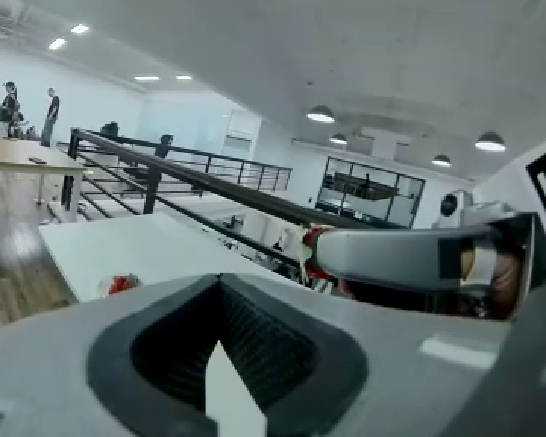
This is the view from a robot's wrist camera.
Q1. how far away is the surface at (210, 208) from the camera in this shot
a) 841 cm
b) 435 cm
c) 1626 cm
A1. b

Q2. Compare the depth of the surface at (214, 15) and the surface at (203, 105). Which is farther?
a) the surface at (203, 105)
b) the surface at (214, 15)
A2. a

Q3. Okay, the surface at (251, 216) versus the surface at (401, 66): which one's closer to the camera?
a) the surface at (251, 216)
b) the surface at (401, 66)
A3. b

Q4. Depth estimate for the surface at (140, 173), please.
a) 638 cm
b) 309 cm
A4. b

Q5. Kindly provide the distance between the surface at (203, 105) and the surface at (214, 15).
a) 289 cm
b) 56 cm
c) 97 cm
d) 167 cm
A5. a

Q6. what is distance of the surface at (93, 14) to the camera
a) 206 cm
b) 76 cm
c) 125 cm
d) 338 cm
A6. c

